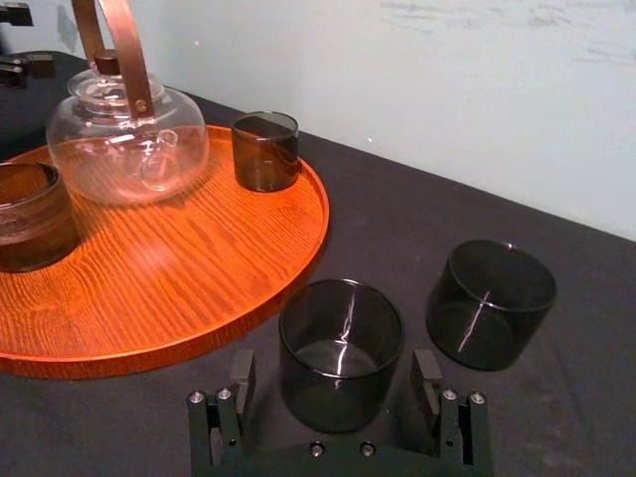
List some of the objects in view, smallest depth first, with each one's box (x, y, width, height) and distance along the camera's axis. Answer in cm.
- dark glass cup: [279, 280, 124, 153]; 25.7 cm
- dark glass cup: [0, 164, 79, 108]; 27.5 cm
- dark glass cup: [426, 240, 130, 131]; 28.4 cm
- round orange wooden tray: [0, 126, 329, 253]; 29.4 cm
- clear glass teapot: [47, 0, 162, 205]; 32.2 cm
- dark glass cup: [232, 111, 69, 81]; 36.0 cm

